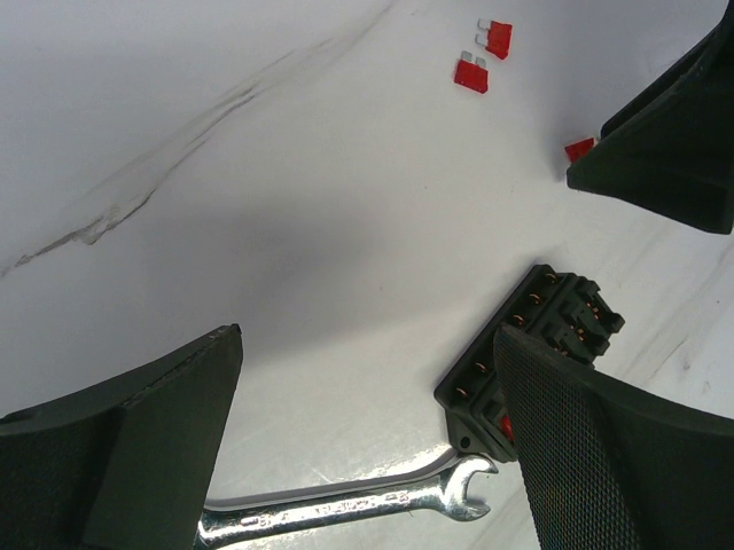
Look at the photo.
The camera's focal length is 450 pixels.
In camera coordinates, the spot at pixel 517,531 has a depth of 231 mm.
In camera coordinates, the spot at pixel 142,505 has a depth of 88 mm.
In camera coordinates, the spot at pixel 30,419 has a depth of 72 mm.
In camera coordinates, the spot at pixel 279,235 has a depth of 197 mm.
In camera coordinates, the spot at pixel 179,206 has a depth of 183 mm.
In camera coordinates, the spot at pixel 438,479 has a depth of 213 mm.
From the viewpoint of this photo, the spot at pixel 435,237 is 224 mm away.
